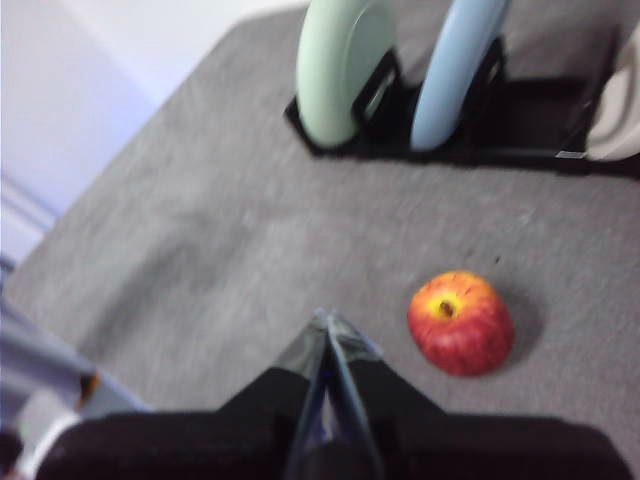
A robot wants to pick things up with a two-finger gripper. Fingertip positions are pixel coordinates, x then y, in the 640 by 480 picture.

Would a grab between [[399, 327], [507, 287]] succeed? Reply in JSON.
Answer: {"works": true}

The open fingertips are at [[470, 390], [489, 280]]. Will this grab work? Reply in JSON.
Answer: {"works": true}

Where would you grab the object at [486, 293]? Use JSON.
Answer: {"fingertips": [[405, 353], [518, 303]]}

